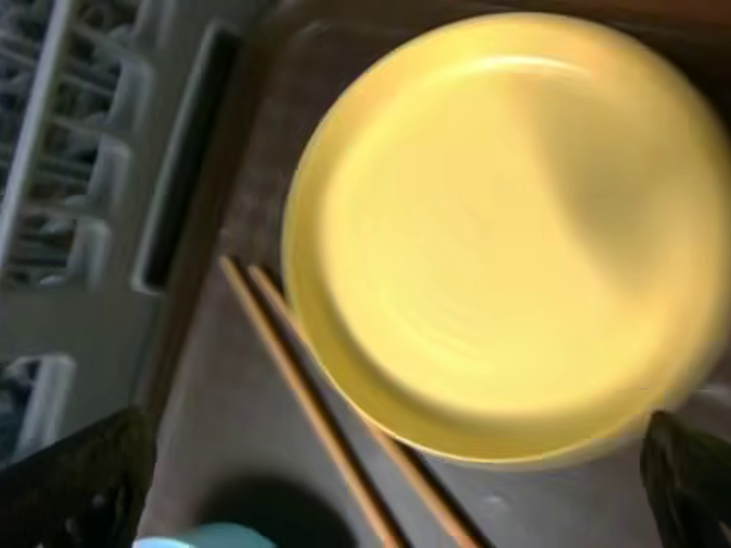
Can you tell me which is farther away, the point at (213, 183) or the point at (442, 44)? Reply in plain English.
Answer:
The point at (213, 183).
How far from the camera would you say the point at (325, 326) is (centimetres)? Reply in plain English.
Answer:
Roughly 24.3 centimeters from the viewpoint.
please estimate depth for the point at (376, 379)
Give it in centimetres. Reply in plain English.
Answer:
The camera is 23.5 centimeters from the point at (376, 379).
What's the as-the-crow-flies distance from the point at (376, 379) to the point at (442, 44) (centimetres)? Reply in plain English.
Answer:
Best guess: 15.4 centimeters.
